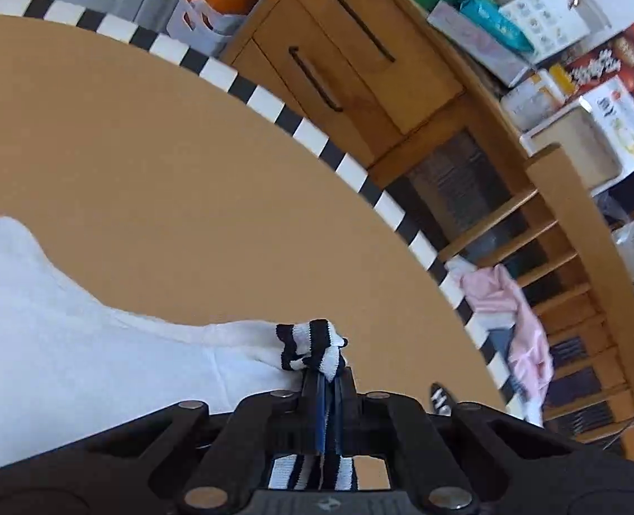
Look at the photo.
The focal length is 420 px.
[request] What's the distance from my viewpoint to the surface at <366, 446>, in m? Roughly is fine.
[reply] 0.09 m
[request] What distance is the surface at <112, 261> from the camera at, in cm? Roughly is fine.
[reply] 19 cm
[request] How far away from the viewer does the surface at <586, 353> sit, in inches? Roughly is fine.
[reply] 21 in
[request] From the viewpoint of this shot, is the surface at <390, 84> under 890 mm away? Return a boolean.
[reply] true
